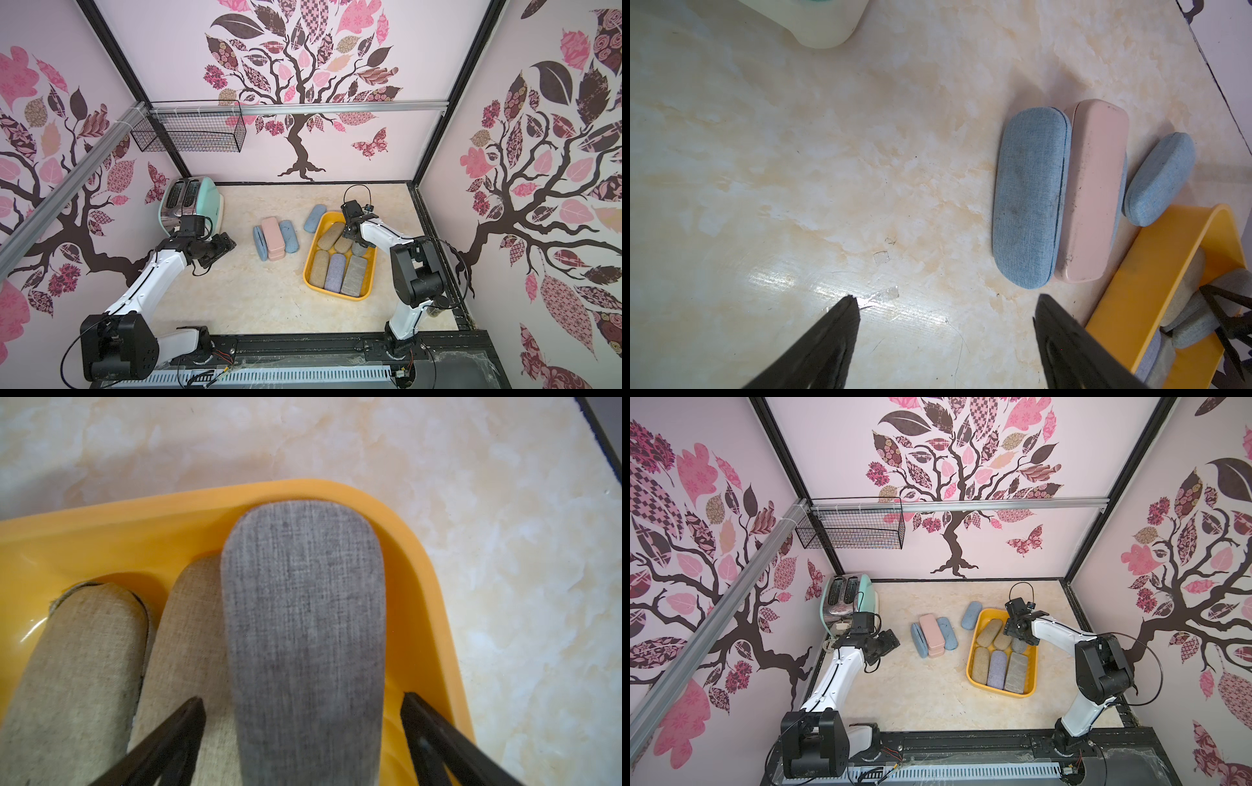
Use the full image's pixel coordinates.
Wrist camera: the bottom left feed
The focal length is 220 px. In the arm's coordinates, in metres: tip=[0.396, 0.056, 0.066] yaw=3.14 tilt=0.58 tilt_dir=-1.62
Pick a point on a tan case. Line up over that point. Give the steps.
Tan case: pixel (188, 649)
Spot straight below the gripper: (305, 710)
Offset right in the picture ≈ -0.057 m
Offset up in the picture ≈ 0.022 m
Picture right, in the arm's axes = (cos(yaw), sin(yaw)) = (cos(3.14), sin(3.14)) = (-1.000, 0.002)
Picture up, in the arm's axes = (-sin(yaw), cos(yaw)) = (-0.002, -1.000)
Move = offset right × picture right + offset up × picture up = -0.057 × (-1.000, 0.002) + 0.022 × (-0.002, -1.000) = (0.057, -0.022) m
New position = tip + move = (0.396, 0.056) + (0.057, -0.022) = (0.453, 0.034) m
Distance to move = √(0.057² + (-0.022)²) = 0.061 m
Lined up already (within 0.02 m)? 0.061 ≥ 0.02, so no
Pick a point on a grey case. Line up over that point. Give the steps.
Grey case: pixel (303, 616)
Spot straight below the gripper: (305, 710)
Offset right in the picture ≈ -0.001 m
Offset up in the picture ≈ 0.038 m
Picture right, in the arm's axes = (cos(yaw), sin(yaw)) = (cos(3.14), sin(3.14)) = (-1.000, 0.002)
Picture up, in the arm's axes = (-sin(yaw), cos(yaw)) = (-0.002, -1.000)
Move = offset right × picture right + offset up × picture up = -0.001 × (-1.000, 0.002) + 0.038 × (-0.002, -1.000) = (0.001, -0.038) m
New position = tip + move = (0.396, 0.056) + (0.001, -0.038) = (0.397, 0.018) m
Distance to move = √(0.001² + (-0.038)²) = 0.038 m
Lined up already (within 0.02 m)? 0.038 ≥ 0.02, so no
